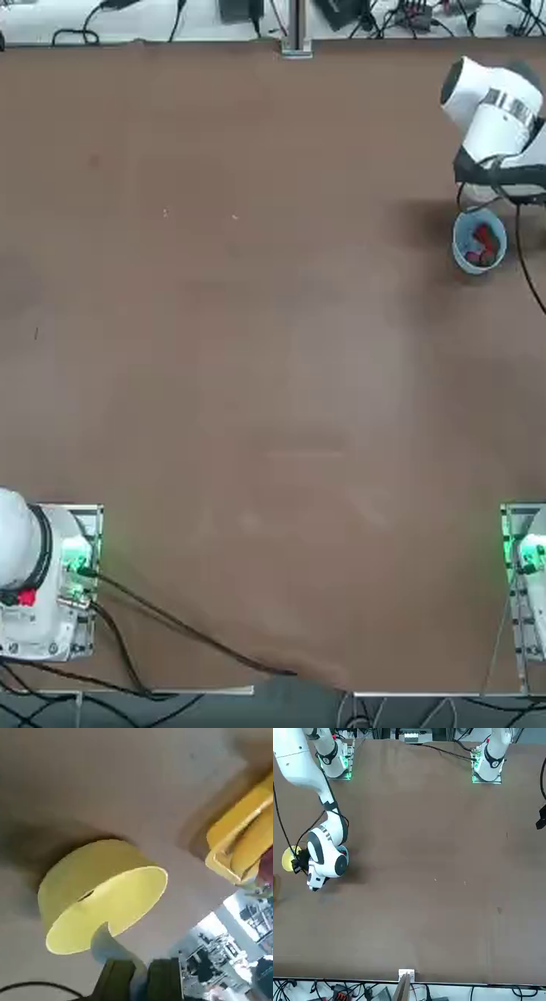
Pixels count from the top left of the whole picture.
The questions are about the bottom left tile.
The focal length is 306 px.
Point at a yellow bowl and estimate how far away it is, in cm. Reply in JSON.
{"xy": [104, 894], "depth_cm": 31.9}
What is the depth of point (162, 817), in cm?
28.6
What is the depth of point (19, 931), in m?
0.293
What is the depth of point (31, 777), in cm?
17.1
